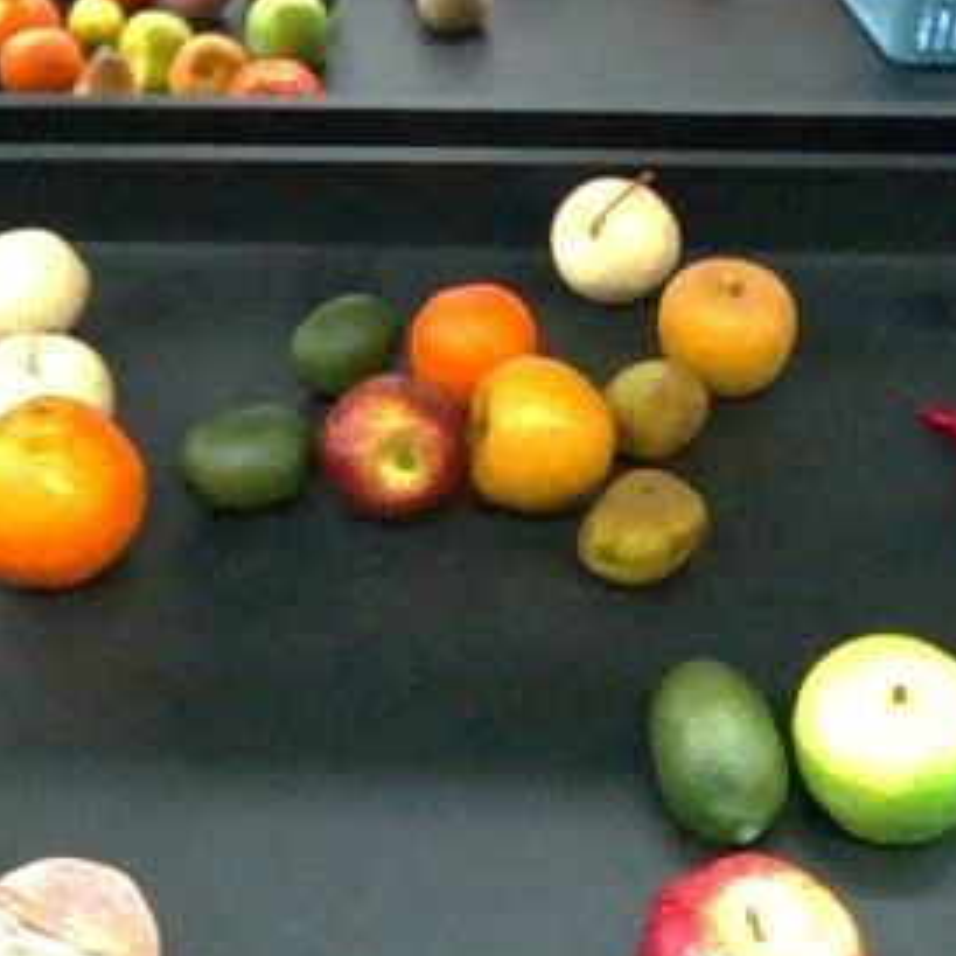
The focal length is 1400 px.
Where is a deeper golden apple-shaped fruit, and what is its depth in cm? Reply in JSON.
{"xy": [726, 323], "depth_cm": 87.2}
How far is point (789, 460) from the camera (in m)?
0.828
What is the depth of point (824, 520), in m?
0.779
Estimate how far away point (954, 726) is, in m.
0.573
